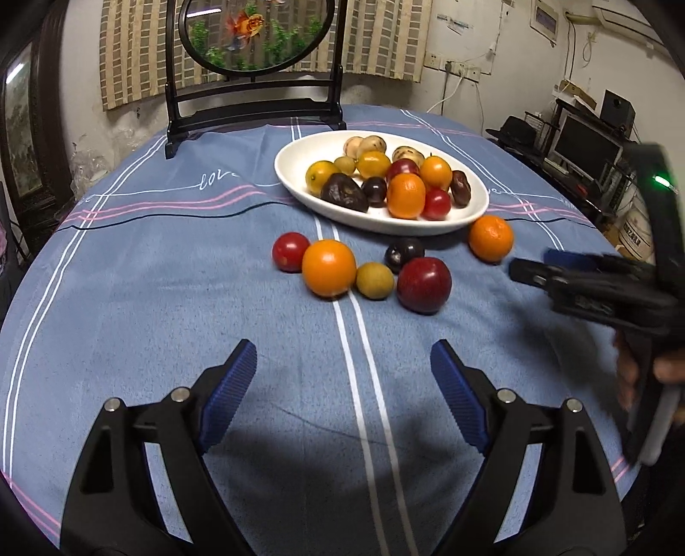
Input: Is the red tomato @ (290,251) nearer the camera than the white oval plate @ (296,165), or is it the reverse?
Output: The red tomato.
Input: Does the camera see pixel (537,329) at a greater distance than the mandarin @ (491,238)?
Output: No.
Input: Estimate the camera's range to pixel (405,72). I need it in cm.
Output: About 85.6 cm.
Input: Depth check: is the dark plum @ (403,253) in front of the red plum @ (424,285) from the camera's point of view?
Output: No.
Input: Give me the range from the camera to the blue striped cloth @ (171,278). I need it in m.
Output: About 0.183 m.
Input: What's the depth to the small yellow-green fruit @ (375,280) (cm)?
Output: About 17.9 cm.
